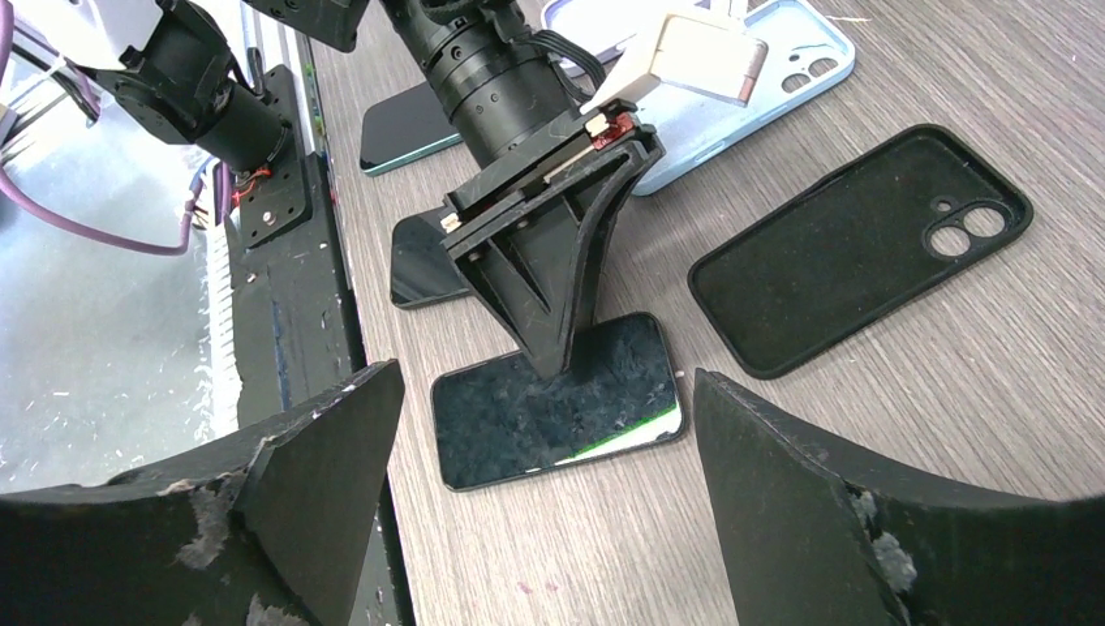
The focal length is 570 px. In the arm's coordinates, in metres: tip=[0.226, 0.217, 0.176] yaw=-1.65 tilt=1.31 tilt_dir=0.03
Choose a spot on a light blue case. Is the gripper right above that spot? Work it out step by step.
Light blue case: pixel (700, 123)
Going straight down, the gripper lands at: (663, 467)
Error right in the picture ≈ 0.040 m
Error up in the picture ≈ 0.205 m
Picture right, in the arm's axes = (cos(yaw), sin(yaw)) = (cos(-1.65), sin(-1.65)) = (-0.079, -0.997)
Picture up, in the arm's axes = (-sin(yaw), cos(yaw)) = (0.997, -0.079)
Move = error right * picture right + error up * picture up = 0.040 * (-0.079, -0.997) + 0.205 * (0.997, -0.079) = (0.201, -0.056) m
Goal = tip + move = (0.226, 0.217) + (0.201, -0.056) = (0.427, 0.161) m
Distance to move = sqrt(0.201^2 + (-0.056)^2) = 0.209 m
Lined up (within 0.02 m)? 0.209 >= 0.02, so no
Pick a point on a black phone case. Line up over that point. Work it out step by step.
Black phone case: pixel (834, 260)
Going straight down, the gripper lands at: (663, 467)
Error right in the picture ≈ 0.098 m
Error up in the picture ≈ 0.098 m
Picture right, in the arm's axes = (cos(yaw), sin(yaw)) = (cos(-1.65), sin(-1.65)) = (-0.079, -0.997)
Picture up, in the arm's axes = (-sin(yaw), cos(yaw)) = (0.997, -0.079)
Move = error right * picture right + error up * picture up = 0.098 * (-0.079, -0.997) + 0.098 * (0.997, -0.079) = (0.090, -0.105) m
Goal = tip + move = (0.226, 0.217) + (0.090, -0.105) = (0.316, 0.112) m
Distance to move = sqrt(0.090^2 + (-0.105)^2) = 0.138 m
Lined up before moving (within 0.02 m)? 0.138 >= 0.02, so no
